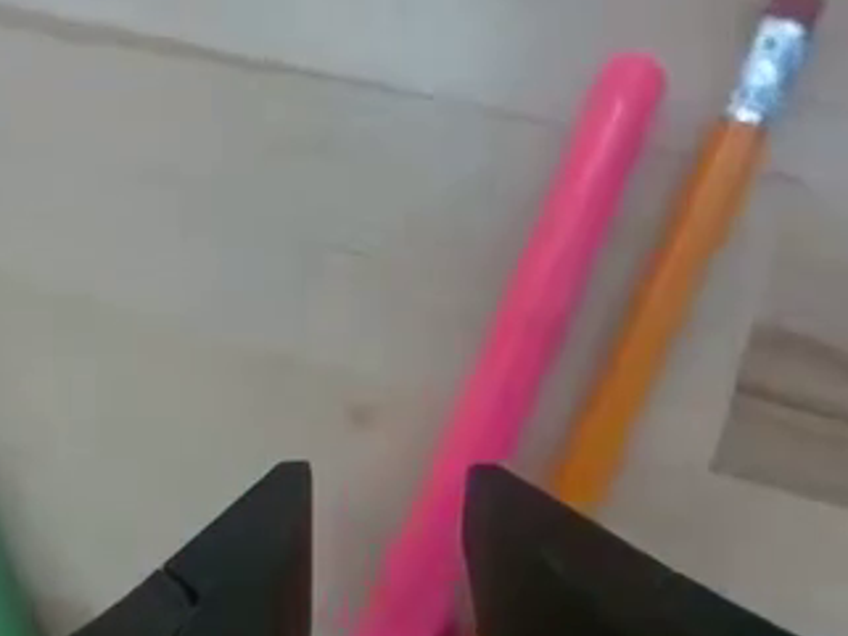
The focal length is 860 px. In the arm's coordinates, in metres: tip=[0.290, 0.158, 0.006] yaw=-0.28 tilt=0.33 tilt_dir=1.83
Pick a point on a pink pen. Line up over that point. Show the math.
Pink pen: pixel (408, 632)
Where the gripper would land: (402, 453)
Gap right in the image ≈ 0.001 m
Gap up in the image ≈ -0.027 m
Image right, in the arm's axes = (cos(yaw), sin(yaw)) = (cos(-0.28), sin(-0.28)) = (0.961, -0.276)
Image up, in the arm's axes = (-sin(yaw), cos(yaw)) = (0.276, 0.961)
Move = gap right × image right + gap up × image up = 0.001 × (0.961, -0.276) + (-0.027) × (0.276, 0.961) = (-0.006, -0.026) m
New position = tip + move = (0.290, 0.158) + (-0.006, -0.026) = (0.284, 0.132) m
Distance to move = √((-0.006)² + (-0.026)²) = 0.027 m
Already lined up (within 0.02 m)? 0.027 ≥ 0.02, so no
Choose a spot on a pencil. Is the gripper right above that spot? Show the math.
Pencil: pixel (714, 193)
Where the gripper would land: (402, 453)
Gap right in the image ≈ 0.045 m
Gap up in the image ≈ 0.040 m
Image right, in the arm's axes = (cos(yaw), sin(yaw)) = (cos(-0.28), sin(-0.28)) = (0.961, -0.276)
Image up, in the arm's axes = (-sin(yaw), cos(yaw)) = (0.276, 0.961)
Move = gap right × image right + gap up × image up = 0.045 × (0.961, -0.276) + 0.040 × (0.276, 0.961) = (0.054, 0.026) m
New position = tip + move = (0.290, 0.158) + (0.054, 0.026) = (0.344, 0.184) m
Distance to move = √(0.054² + 0.026²) = 0.060 m
Lined up (within 0.02 m)? 0.060 ≥ 0.02, so no
